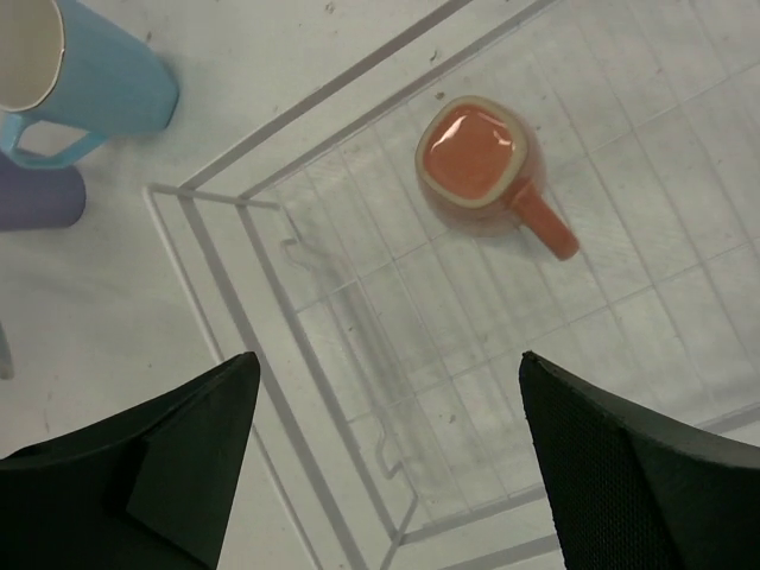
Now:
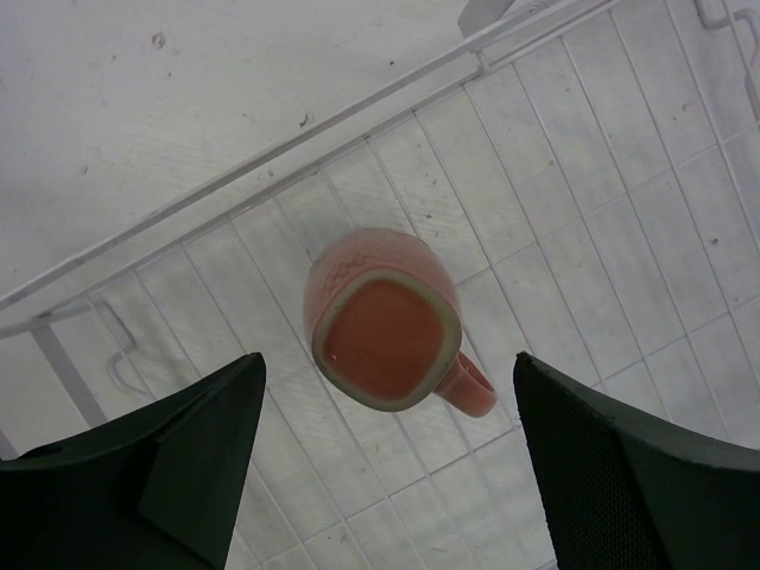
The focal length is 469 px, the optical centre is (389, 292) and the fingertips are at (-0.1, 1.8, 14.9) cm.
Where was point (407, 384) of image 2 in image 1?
[484, 186]
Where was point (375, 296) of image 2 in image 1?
[461, 118]
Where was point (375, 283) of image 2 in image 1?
[461, 108]
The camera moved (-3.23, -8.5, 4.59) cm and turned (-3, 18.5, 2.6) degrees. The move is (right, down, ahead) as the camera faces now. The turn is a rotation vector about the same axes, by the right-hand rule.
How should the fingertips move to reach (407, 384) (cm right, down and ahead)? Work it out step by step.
In image 1: (484, 186)
Lens distortion: small
Corrected for the turn = (484, 186) rotated by (3, -18.5, -2.6) degrees = (326, 160)
Disparity in y = 160 - 384 = -224 px
Pixels from centre = 160 - 292 = -132 px
Depth = (focal length * move down - pixels from centre * move ahead) / disparity = (469 * (-8.5) - (-132) * 4.59) / (-224) = (-3986.5 - (-605.88)) / (-224) = -3380.62 / (-224) = 15.1 cm
Right of the camera = (x - centre x) * depth / focal length = (407 - 389) * 15.1 / 469 = 0.6 cm
Down from the camera = (y - centre y) * depth / focal length = (384 - 292) * 15.1 / 469 = 3.0 cm
Offset = (right, down, depth) - fingertips = (0.6, 3.0, 15.1) - (-0.1, 1.8, 14.9) = (0.7, 1.2, 0.2) cm
Between the fingers? yes
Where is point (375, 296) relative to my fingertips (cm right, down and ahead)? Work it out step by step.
In image 1: (461, 118)
Lens distortion: small
Corrected for the turn = (461, 118) rotated by (3, -18.5, -2.6) degrees = (299, 89)
Disparity in y = 89 - 296 = -207 px
Pixels from centre = 89 - 292 = -203 px
Depth = (focal length * move down - pixels from centre * move ahead) / disparity = (469 * (-8.5) - (-203) * 4.59) / (-207) = (-3986.5 - (-931.77)) / (-207) = -3054.73 / (-207) = 14.8 cm
Right of the camera = (x - centre x) * depth / focal length = (375 - 389) * 14.8 / 469 = -0.4 cm
Down from the camera = (y - centre y) * depth / focal length = (296 - 292) * 14.8 / 469 = 0.1 cm
Offset = (right, down, depth) - fingertips = (-0.4, 0.1, 14.8) - (-0.1, 1.8, 14.9) = (-0.3, -1.7, -0.1) cm
Between the fingers? maybe
